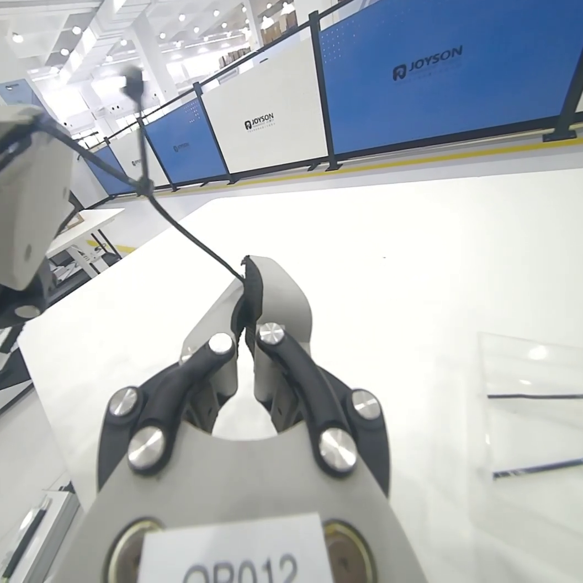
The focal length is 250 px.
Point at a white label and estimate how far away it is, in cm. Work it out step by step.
Location: (270, 549)
Edge pixels: (143, 548), (325, 548)
Apparent span = 325 - 143 = 182 px
True span: about 3.2 cm
Distance = focal length * true span / apparent span = 250 * 3.2 / 182 = 4.4 cm
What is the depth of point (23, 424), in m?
1.199
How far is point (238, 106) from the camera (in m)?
2.180
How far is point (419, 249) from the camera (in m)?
0.300
